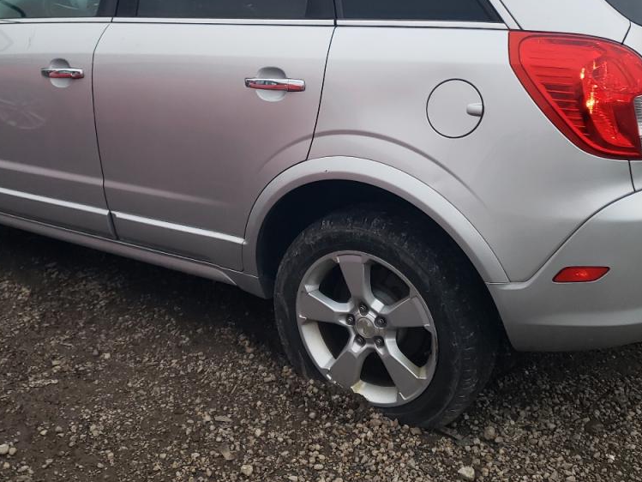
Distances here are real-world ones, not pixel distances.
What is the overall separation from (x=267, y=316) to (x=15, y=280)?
1.22 metres

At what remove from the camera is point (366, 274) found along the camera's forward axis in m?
2.64

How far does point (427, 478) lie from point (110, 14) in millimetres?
1962

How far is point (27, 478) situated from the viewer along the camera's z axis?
258 cm

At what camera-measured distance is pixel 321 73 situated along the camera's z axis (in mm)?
2549

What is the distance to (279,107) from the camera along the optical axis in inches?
104

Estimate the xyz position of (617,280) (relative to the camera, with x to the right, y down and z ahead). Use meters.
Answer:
(0.78, 0.10, 2.30)

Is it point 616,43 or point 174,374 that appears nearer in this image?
point 616,43

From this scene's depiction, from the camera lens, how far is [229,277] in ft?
10.1

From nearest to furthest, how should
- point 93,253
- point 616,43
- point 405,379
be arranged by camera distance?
point 616,43
point 405,379
point 93,253

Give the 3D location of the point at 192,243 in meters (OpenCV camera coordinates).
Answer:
(-0.46, 0.01, 3.08)

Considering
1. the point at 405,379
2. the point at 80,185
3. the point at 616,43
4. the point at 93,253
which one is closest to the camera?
the point at 616,43

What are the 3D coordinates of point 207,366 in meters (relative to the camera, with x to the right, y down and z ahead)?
(-0.42, 0.46, 3.17)

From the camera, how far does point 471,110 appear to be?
2.30 metres

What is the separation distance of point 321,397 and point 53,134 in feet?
4.76

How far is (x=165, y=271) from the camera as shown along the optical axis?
157 inches

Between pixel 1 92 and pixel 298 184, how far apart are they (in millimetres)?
1502

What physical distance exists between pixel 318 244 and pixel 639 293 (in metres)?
0.94

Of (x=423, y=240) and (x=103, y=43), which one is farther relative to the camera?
(x=103, y=43)

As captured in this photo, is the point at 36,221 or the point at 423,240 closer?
the point at 423,240

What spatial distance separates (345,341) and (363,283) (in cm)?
35

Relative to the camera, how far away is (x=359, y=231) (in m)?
2.57

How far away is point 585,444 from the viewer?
8.92 feet
